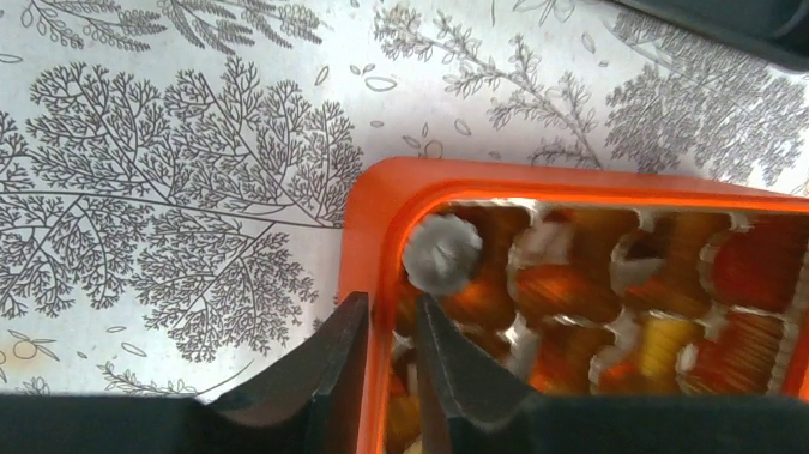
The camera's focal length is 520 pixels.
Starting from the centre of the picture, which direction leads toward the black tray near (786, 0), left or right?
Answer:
Right
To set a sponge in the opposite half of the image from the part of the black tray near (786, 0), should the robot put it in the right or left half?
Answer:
Left
